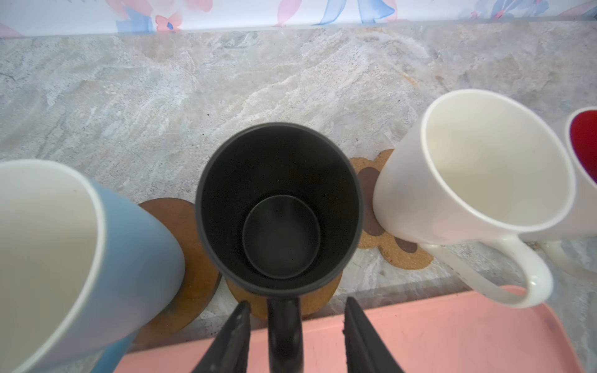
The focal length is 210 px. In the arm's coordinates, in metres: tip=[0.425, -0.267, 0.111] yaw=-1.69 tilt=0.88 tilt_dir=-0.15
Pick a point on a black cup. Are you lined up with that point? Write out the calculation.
Black cup: pixel (279, 207)
Going straight down, the gripper lands at: (291, 311)
Gap right in the picture ≈ -0.008 m
Gap up in the picture ≈ 0.065 m
Picture right, in the arm's axes = (cos(yaw), sin(yaw)) = (cos(-1.69), sin(-1.69)) = (-0.119, -0.993)
Picture up, in the arm's axes = (-sin(yaw), cos(yaw)) = (0.993, -0.119)
Move = gap right × picture right + gap up × picture up = -0.008 × (-0.119, -0.993) + 0.065 × (0.993, -0.119) = (0.065, 0.000) m
Target = tip + move = (0.425, -0.267) + (0.065, 0.000) = (0.490, -0.267) m
Length of the move = √(0.065² + 0.000²) = 0.065 m
Lined up (within 0.02 m)? 0.065 ≥ 0.02, so no
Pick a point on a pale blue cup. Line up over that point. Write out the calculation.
Pale blue cup: pixel (64, 258)
Going straight down, the gripper lands at: (291, 311)
Gap right in the picture ≈ -0.140 m
Gap up in the picture ≈ 0.027 m
Picture right, in the arm's axes = (cos(yaw), sin(yaw)) = (cos(-1.69), sin(-1.69)) = (-0.119, -0.993)
Picture up, in the arm's axes = (-sin(yaw), cos(yaw)) = (0.993, -0.119)
Move = gap right × picture right + gap up × picture up = -0.140 × (-0.119, -0.993) + 0.027 × (0.993, -0.119) = (0.043, 0.136) m
Target = tip + move = (0.425, -0.267) + (0.043, 0.136) = (0.468, -0.131) m
Length of the move = √(0.043² + 0.136²) = 0.143 m
Lined up to begin with (within 0.02 m)? 0.143 ≥ 0.02, so no
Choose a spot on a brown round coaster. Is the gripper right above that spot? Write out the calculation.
Brown round coaster: pixel (322, 297)
Going straight down, the gripper lands at: (291, 311)
Gap right in the picture ≈ 0.029 m
Gap up in the picture ≈ 0.003 m
Picture right, in the arm's axes = (cos(yaw), sin(yaw)) = (cos(-1.69), sin(-1.69)) = (-0.119, -0.993)
Picture up, in the arm's axes = (-sin(yaw), cos(yaw)) = (0.993, -0.119)
Move = gap right × picture right + gap up × picture up = 0.029 × (-0.119, -0.993) + 0.003 × (0.993, -0.119) = (0.000, -0.029) m
Target = tip + move = (0.425, -0.267) + (0.000, -0.029) = (0.425, -0.296) m
Length of the move = √(0.000² + (-0.029)²) = 0.029 m
Lined up (within 0.02 m)? 0.029 ≥ 0.02, so no
